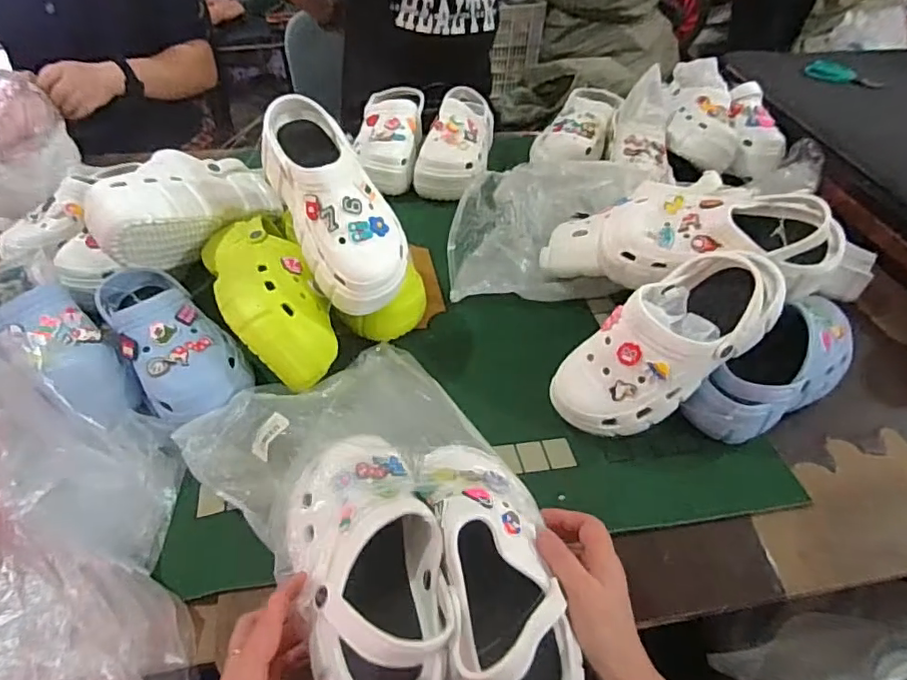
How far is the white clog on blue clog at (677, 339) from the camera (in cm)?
59.7
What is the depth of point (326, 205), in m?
0.594
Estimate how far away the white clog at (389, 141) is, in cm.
98.9
